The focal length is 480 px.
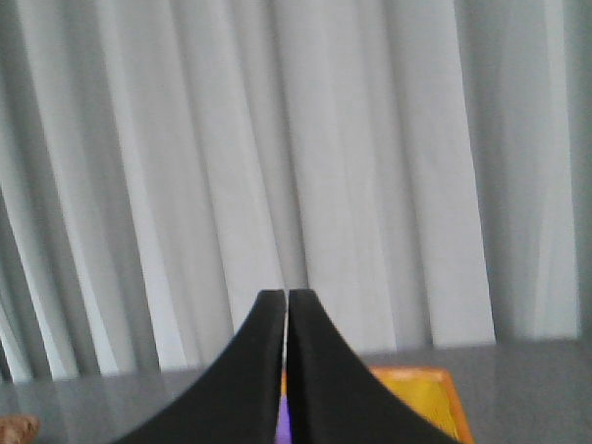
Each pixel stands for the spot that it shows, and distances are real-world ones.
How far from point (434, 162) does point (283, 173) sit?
8.91 inches

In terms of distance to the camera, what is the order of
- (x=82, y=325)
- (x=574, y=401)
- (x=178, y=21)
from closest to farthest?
1. (x=574, y=401)
2. (x=178, y=21)
3. (x=82, y=325)

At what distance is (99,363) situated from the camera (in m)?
0.846

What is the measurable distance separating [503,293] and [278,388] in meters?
0.774

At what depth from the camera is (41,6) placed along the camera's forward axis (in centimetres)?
70.1

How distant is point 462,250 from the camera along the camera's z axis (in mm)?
741

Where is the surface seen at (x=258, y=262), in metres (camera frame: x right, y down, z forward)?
(-0.059, 0.065, 0.769)

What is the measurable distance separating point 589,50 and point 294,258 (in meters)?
0.512

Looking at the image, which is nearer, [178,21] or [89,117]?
[178,21]

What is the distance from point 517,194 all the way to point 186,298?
54.7cm

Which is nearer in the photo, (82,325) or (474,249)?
(474,249)

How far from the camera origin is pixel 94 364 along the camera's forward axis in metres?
0.859

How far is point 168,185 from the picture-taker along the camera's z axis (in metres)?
0.770

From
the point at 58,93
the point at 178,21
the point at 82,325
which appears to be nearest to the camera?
the point at 178,21

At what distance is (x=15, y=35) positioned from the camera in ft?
2.373

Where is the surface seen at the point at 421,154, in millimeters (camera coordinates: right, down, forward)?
(184, -99, 712)

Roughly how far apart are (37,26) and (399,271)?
660mm

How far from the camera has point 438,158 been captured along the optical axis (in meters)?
0.710

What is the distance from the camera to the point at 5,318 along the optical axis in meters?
0.845

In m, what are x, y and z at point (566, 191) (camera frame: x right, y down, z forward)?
(0.386, -0.044, 0.702)

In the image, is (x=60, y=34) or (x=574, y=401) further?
(x=60, y=34)

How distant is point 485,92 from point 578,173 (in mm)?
179

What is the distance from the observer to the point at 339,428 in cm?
6.1
